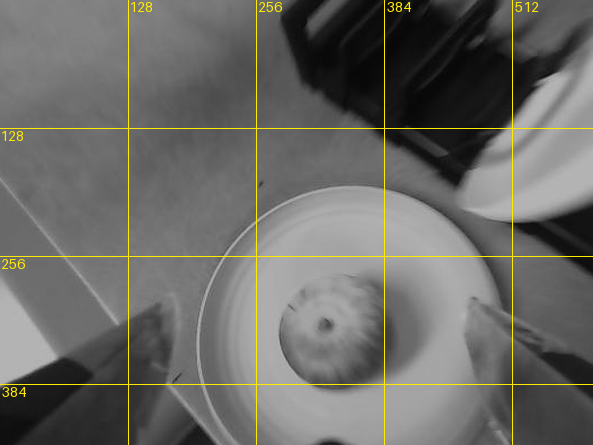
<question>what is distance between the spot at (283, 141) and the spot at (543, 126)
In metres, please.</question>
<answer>Around 0.211 meters.</answer>
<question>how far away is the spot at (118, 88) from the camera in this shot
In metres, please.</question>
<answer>Around 0.466 meters.</answer>
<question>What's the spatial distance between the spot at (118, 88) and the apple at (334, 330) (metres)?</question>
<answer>Around 0.320 meters.</answer>
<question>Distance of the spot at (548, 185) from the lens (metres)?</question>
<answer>Around 0.213 meters.</answer>
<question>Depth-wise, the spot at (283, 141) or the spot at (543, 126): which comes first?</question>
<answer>The spot at (543, 126).</answer>
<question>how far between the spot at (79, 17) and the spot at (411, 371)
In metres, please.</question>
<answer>Around 0.454 meters.</answer>
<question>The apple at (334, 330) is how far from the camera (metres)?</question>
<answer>Around 0.277 meters.</answer>
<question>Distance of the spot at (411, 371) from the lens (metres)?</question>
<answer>Around 0.324 meters.</answer>
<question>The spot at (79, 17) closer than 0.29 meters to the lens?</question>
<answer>No.</answer>
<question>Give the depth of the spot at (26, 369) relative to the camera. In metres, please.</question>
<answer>Around 0.402 meters.</answer>
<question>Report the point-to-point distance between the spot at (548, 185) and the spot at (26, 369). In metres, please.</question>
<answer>Around 0.391 meters.</answer>
